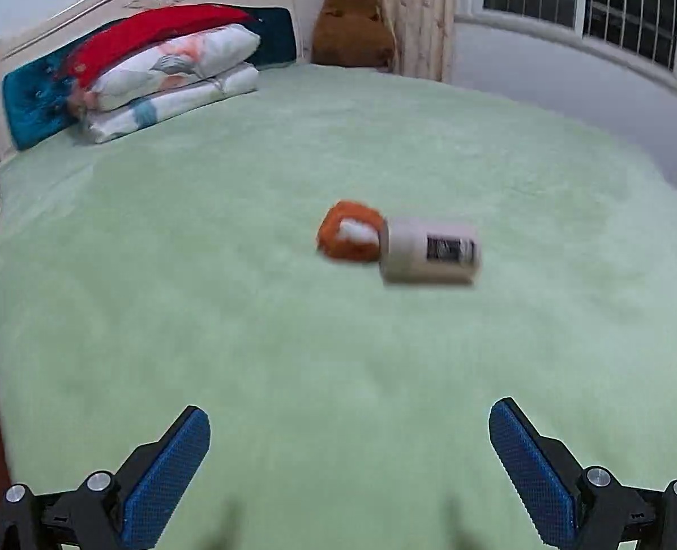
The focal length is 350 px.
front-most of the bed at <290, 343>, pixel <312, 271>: the bed at <290, 343>
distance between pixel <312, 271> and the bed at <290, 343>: 3.2 inches
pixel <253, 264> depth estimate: 11.8 inches
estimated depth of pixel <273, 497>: 5.6 inches
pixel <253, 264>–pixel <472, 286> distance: 7.4 inches
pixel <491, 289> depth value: 10.6 inches
